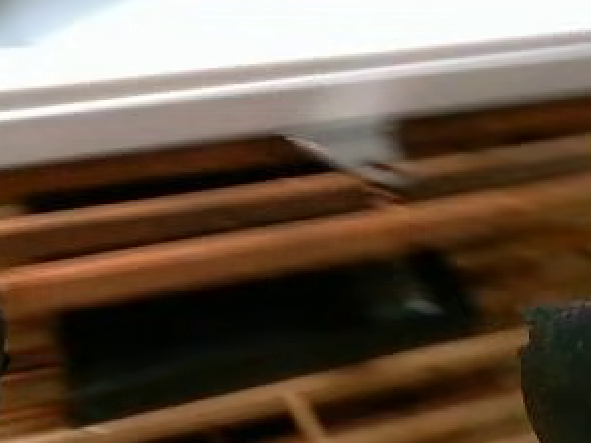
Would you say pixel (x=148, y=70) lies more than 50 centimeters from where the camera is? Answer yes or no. no
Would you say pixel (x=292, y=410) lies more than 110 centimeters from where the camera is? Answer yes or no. no
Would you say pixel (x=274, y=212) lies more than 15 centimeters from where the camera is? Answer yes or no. yes
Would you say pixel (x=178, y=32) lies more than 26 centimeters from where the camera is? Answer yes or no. yes
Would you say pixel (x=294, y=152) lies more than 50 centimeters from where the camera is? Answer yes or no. no
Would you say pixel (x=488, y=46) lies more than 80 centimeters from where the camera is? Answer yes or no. no
